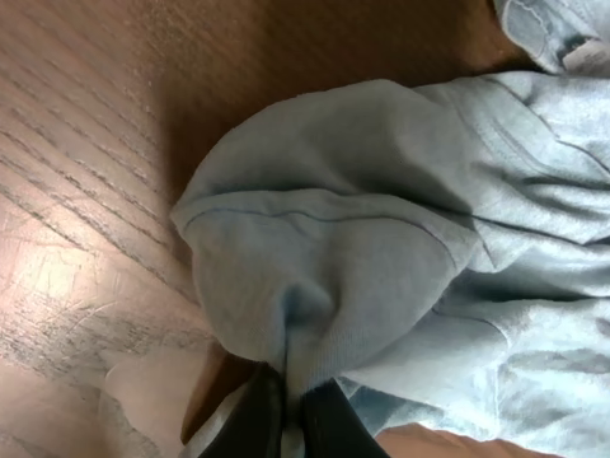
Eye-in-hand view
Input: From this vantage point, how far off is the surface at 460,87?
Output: about 14.5 centimetres
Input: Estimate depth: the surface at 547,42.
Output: about 15.0 centimetres
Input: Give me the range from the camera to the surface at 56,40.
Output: about 11.8 centimetres
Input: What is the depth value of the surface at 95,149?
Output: about 12.8 centimetres
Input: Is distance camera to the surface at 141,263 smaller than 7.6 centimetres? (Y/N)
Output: N
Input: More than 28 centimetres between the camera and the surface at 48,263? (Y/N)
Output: N
